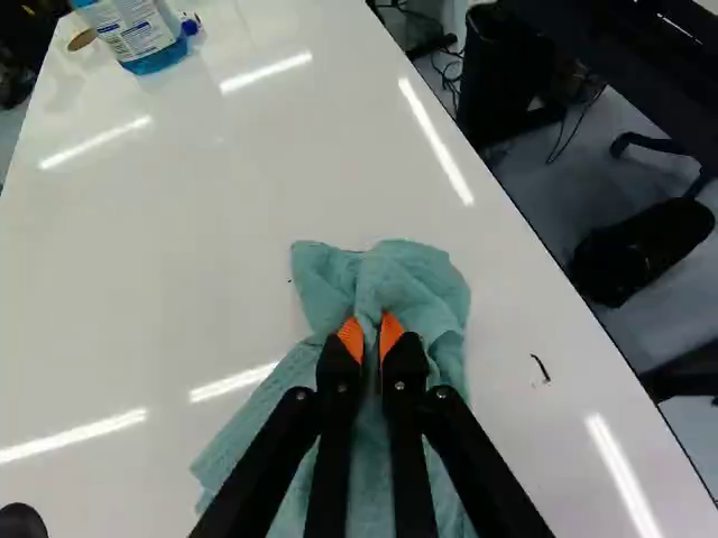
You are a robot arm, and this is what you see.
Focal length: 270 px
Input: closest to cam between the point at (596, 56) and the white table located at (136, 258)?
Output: the white table located at (136, 258)
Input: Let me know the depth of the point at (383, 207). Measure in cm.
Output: roughly 26.0 cm
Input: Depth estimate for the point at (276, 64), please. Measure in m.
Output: roughly 0.368 m
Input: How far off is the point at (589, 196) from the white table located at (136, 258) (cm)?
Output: roughly 143.4 cm
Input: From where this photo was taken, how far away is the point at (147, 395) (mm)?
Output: roughly 222 mm
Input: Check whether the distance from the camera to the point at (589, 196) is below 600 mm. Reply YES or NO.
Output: NO
